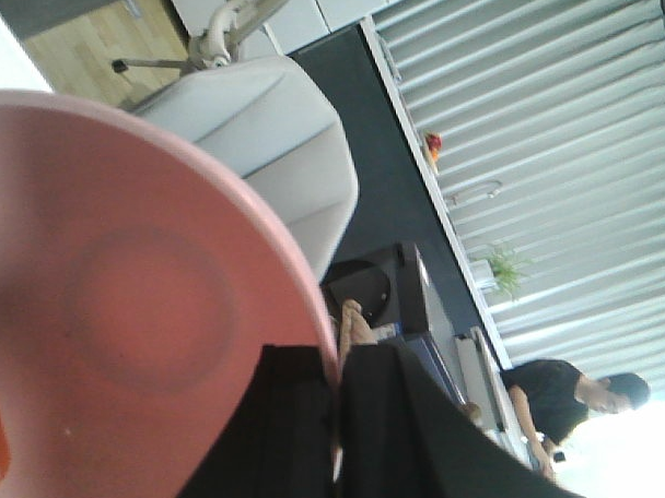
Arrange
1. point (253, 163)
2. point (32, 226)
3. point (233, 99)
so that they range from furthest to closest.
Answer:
point (253, 163)
point (233, 99)
point (32, 226)

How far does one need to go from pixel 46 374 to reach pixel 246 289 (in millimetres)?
67

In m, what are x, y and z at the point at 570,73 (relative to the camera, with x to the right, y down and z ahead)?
(1.442, -1.066, 3.298)

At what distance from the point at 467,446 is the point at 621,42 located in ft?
12.390

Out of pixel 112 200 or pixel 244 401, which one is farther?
pixel 112 200

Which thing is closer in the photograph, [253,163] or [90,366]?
[90,366]

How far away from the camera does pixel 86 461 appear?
0.512 ft

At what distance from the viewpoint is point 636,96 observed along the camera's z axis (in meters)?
3.350

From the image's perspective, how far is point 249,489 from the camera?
0.236 ft

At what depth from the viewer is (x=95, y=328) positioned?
0.161 m

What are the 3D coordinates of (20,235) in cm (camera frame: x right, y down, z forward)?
(-8.3, -0.4, 14.3)

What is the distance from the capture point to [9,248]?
144 mm

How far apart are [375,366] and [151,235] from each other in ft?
0.258

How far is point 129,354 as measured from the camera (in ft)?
0.535

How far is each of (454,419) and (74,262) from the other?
0.119m

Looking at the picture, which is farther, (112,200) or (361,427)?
(112,200)

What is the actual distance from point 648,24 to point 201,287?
3.782m

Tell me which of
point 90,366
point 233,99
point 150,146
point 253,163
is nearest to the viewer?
point 150,146

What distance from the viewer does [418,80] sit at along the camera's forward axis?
3304 mm

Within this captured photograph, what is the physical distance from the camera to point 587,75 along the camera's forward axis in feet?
10.822

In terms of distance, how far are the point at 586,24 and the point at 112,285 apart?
11.893ft

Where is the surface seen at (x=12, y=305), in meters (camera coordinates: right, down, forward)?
(-0.090, 0.016, 0.152)

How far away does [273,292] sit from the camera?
0.462 ft
